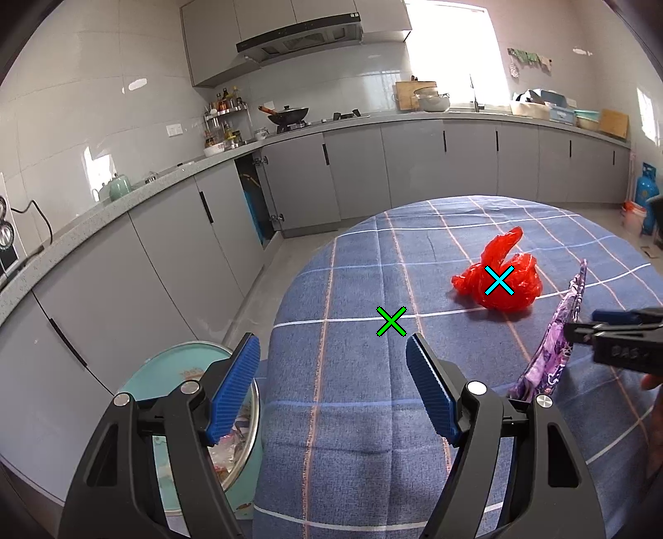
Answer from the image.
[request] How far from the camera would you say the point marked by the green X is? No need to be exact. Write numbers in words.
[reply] two hundred thirty-eight millimetres
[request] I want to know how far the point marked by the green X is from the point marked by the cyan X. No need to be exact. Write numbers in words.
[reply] one hundred eleven millimetres
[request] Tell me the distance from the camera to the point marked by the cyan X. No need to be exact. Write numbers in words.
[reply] one hundred ninety-seven millimetres
